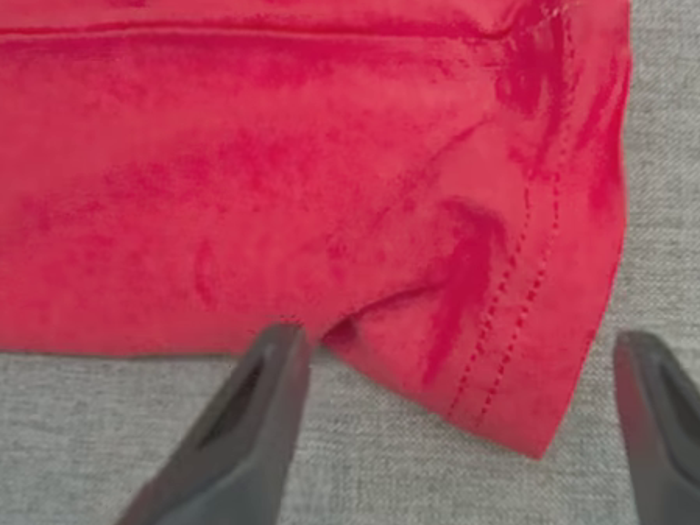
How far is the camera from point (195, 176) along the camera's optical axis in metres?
0.157

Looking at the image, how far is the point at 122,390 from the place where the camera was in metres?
0.154

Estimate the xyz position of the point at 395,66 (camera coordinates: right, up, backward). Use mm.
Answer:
(9, 39, -153)

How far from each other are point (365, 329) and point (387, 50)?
5.6cm

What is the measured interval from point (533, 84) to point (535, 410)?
0.062 metres

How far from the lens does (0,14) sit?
17.4cm

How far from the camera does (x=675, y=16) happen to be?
5.95 inches

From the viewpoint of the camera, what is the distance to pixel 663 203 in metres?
0.142

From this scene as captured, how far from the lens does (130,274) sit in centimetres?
15.6

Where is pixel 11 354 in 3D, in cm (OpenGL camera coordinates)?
(-6.7, -1.9, -16.0)

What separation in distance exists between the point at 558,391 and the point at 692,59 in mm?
73

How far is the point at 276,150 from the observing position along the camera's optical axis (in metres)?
0.154

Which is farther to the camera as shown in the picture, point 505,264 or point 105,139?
point 105,139

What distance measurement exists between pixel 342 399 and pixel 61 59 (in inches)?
3.69

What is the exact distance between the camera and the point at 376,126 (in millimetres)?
151

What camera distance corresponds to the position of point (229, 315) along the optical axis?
5.88 inches

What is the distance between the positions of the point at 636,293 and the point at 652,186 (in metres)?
0.022

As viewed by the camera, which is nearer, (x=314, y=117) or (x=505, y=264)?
(x=505, y=264)

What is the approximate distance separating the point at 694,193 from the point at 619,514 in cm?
6.2

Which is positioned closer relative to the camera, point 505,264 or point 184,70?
point 505,264

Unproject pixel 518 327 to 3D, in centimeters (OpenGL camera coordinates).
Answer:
(2.9, -1.2, -13.1)
